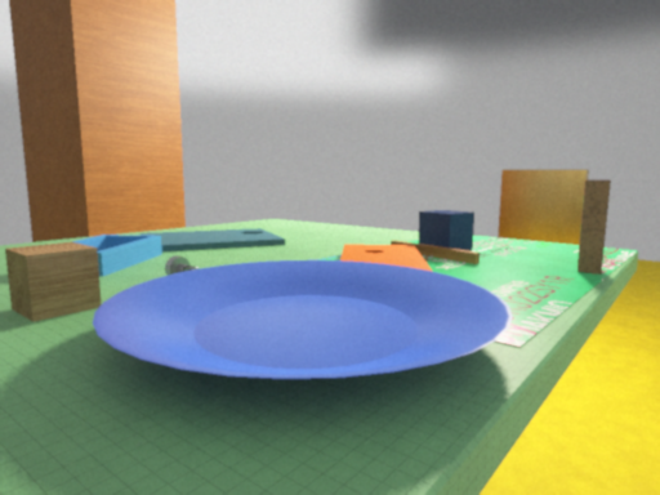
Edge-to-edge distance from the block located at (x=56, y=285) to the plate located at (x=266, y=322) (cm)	5
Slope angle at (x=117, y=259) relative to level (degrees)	90
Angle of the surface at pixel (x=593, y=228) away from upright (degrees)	0
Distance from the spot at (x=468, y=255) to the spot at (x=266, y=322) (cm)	32
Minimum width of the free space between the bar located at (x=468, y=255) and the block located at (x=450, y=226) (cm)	3
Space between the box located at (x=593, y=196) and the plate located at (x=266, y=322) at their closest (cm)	21
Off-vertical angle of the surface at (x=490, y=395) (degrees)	90
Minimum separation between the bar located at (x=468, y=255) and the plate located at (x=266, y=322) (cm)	17
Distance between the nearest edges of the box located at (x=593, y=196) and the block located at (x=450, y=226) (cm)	14
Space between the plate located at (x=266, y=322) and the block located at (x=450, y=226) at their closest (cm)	22
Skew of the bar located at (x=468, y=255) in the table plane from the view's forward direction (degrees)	40
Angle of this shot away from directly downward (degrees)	81
